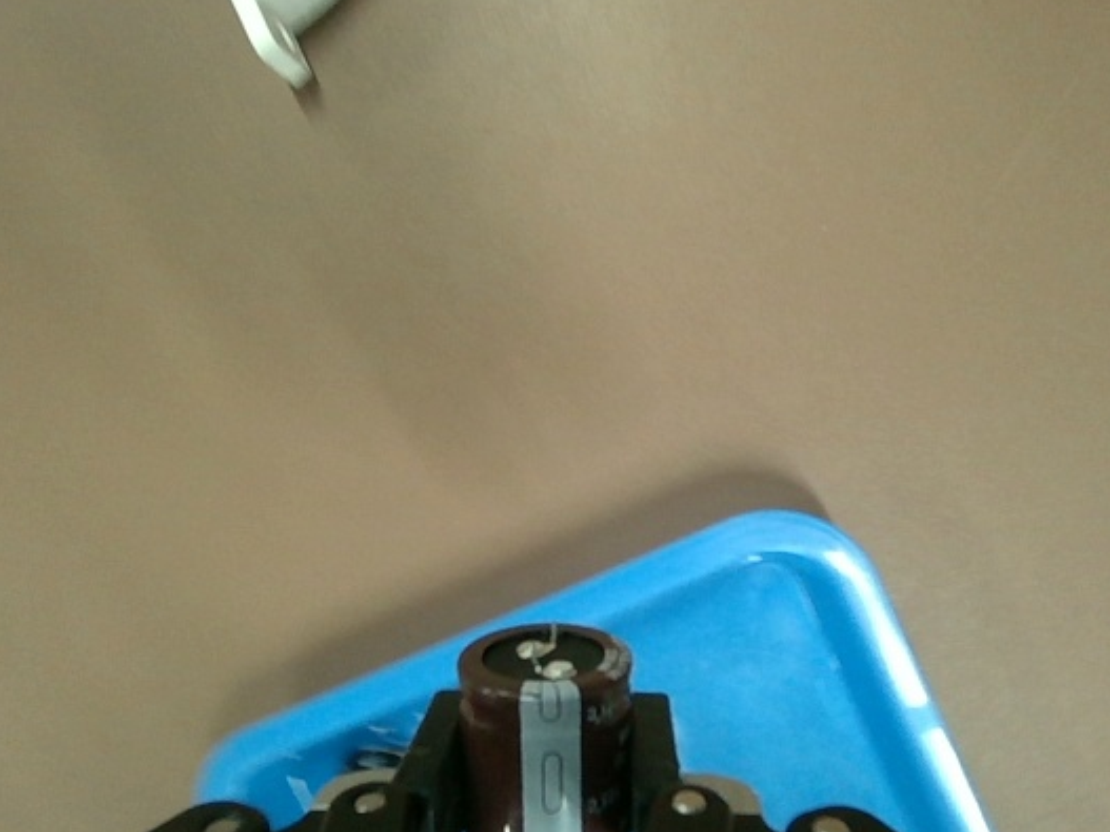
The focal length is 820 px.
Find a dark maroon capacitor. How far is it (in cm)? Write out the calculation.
Position in the image: (544, 687)
Opposite edges: (470, 783), (628, 783)
Apparent span = 628 - 470 = 158 px
Real span ≈ 2.6 cm
Depth = focal length * real span / apparent span = 820 * 2.6 / 158 = 13.5 cm
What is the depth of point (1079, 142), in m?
0.27
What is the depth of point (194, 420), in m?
0.31
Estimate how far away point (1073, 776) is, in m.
0.30
